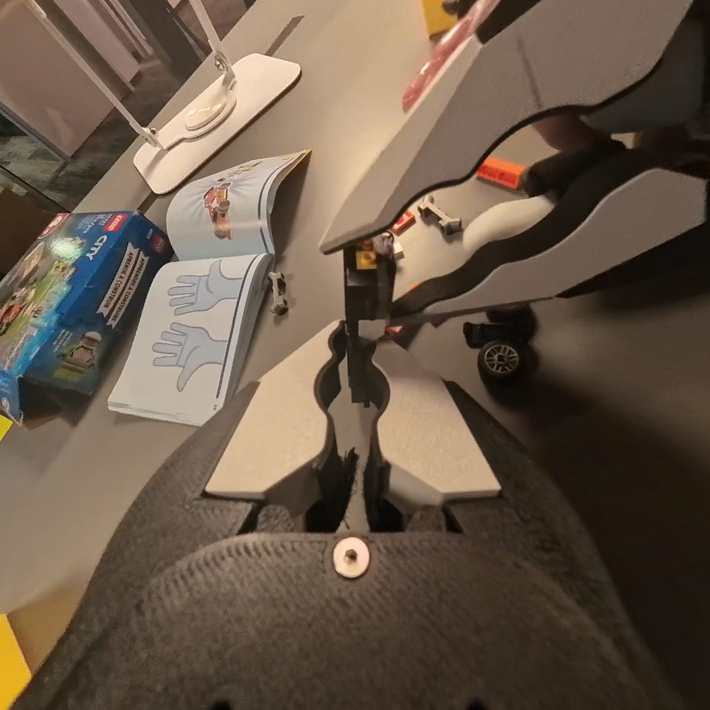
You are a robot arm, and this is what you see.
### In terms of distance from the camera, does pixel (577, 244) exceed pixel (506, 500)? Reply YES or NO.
YES.

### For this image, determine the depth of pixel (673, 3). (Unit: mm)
It's 61 millimeters away.

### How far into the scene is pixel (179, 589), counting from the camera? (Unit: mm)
That's 46 millimeters.

